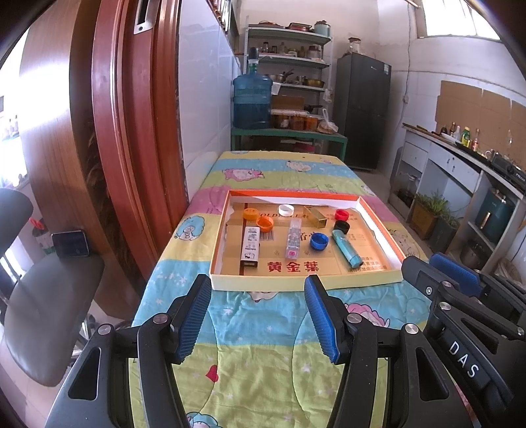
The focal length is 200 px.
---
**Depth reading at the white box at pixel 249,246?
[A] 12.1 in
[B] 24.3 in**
[A]

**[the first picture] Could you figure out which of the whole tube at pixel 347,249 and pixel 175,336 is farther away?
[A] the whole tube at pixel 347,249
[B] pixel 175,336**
[A]

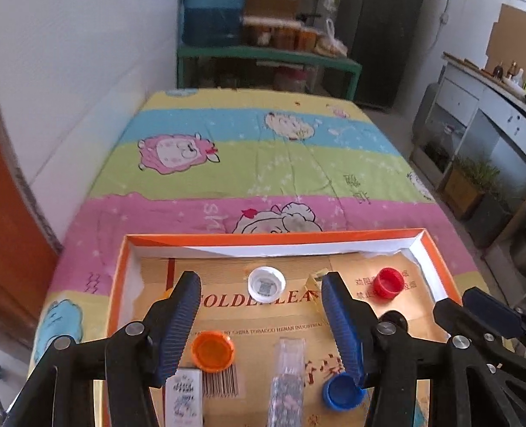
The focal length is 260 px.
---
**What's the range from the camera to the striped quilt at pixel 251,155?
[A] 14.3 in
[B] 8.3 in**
[A]

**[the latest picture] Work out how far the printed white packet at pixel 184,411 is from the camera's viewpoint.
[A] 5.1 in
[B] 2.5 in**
[A]

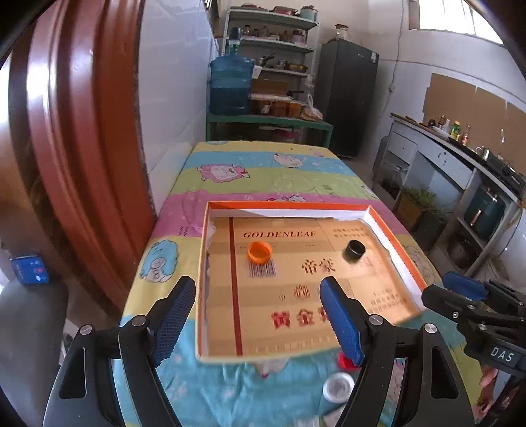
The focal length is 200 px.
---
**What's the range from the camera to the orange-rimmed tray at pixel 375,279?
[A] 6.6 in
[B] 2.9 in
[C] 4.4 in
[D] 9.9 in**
[D]

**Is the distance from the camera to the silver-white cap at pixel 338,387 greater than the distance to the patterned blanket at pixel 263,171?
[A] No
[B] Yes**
[A]

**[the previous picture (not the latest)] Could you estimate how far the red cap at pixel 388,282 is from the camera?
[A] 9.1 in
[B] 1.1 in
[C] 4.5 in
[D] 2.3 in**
[A]

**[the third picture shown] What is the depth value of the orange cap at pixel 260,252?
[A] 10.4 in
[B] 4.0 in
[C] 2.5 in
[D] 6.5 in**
[A]

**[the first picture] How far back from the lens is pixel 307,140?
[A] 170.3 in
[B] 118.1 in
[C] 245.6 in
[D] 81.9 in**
[D]

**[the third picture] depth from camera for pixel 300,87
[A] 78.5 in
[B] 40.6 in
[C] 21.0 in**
[A]

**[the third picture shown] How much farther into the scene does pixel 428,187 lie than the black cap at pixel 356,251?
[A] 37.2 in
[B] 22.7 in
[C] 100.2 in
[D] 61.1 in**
[A]

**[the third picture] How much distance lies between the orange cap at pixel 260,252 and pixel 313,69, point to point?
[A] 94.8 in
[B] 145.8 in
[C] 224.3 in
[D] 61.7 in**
[A]

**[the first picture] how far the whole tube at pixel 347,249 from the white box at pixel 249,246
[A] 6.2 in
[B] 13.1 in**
[A]

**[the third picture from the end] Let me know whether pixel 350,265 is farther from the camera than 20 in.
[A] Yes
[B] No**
[B]

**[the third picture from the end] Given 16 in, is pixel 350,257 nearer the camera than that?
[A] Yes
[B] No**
[A]

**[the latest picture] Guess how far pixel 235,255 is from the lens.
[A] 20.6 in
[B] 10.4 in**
[B]

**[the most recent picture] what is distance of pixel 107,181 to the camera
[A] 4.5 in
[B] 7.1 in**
[B]

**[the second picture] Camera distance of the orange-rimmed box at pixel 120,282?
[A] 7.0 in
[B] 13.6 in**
[A]

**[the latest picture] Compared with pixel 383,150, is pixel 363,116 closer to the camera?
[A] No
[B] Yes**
[A]

